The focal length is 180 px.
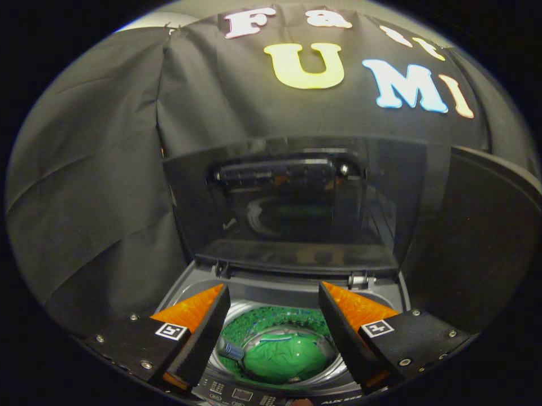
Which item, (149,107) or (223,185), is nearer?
(223,185)

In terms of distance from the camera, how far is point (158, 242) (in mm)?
578

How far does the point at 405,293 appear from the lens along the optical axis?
0.602 feet

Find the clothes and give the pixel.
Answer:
[285, 358]

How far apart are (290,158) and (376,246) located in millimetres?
173

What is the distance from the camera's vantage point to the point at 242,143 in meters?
0.20

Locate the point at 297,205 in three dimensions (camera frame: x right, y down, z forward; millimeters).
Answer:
(31, 3, 219)

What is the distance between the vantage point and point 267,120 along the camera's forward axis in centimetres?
62.0

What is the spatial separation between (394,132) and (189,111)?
797mm

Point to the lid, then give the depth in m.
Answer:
[305,203], 0.216 m

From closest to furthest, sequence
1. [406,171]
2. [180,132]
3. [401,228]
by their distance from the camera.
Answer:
1. [406,171]
2. [401,228]
3. [180,132]

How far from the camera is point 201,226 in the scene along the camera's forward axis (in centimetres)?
27.3

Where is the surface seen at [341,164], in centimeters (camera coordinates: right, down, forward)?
(7.6, -4.8, 18.5)

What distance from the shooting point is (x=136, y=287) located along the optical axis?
0.47 metres

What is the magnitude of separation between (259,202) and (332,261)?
14.1cm

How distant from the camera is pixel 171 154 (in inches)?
23.66

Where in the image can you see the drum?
(249, 322)

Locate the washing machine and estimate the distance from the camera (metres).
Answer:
(182, 285), 0.269 metres

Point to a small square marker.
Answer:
(170, 331)

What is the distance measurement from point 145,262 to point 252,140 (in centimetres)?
63.5

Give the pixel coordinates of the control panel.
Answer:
[243, 395]

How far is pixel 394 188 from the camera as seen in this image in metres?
0.18

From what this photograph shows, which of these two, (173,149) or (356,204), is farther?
(173,149)
